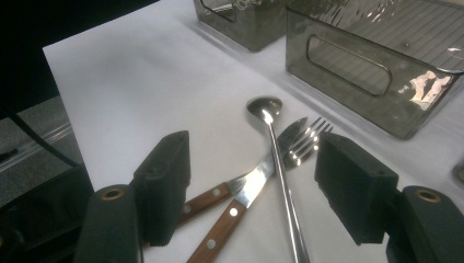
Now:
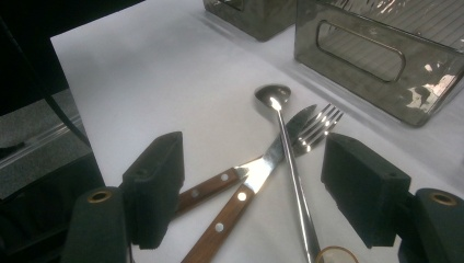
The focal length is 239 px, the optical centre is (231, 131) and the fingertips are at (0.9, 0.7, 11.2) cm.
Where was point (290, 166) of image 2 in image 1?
[280, 179]
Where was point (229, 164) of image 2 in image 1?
[221, 179]
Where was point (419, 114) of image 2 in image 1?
[407, 127]
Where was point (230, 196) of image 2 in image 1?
[222, 212]
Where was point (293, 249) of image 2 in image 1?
out of view
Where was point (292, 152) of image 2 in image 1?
[283, 166]
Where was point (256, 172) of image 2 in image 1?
[249, 185]
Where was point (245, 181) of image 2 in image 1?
[237, 196]
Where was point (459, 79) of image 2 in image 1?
[442, 94]
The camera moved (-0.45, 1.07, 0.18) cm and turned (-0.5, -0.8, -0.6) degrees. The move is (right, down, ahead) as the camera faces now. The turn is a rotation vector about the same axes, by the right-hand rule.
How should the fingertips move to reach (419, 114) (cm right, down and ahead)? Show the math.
In image 1: (407, 127)
Lens distortion: small
Without the rotation = (407, 127) rotated by (0.5, 0.8, 0.6) degrees = (412, 127)
Parallax in y = 127 - 114 = 13 px
Pixels from centre = 127 - 131 = -4 px
Depth = (focal length · move down - pixels from centre · move ahead) / parallax = (239 · 1.07 - (-4) · 0.18) / 13 = (255.73 - (-0.72)) / 13 = 256.45 / 13 = 19.7 cm
Right of the camera ≈ 15.7 cm
Down from the camera ≈ -1.4 cm
From the fingertips = (right, down, depth) - fingertips = (15.7, -1.4, 19.7) - (0.9, 0.7, 11.2) = (14.8, -2.1, 8.5) cm
Between the fingers? no
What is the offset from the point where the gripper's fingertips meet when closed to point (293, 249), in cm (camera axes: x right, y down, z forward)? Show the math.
In image 1: out of view, so can't triangulate
Depth ≈ 16.3 cm
Right of the camera = (x - centre x) · depth / focal length = (293 - 231) · 16.3 / 239 = 4.2 cm
Down from the camera = (y - centre y) · depth / focal length = (249 - 131) · 16.3 / 239 = 8.0 cm
From the fingertips = (right, down, depth) - fingertips = (4.2, 8.0, 16.3) - (0.9, 0.7, 11.2) = (3.3, 7.3, 5.1) cm
Between the fingers? no
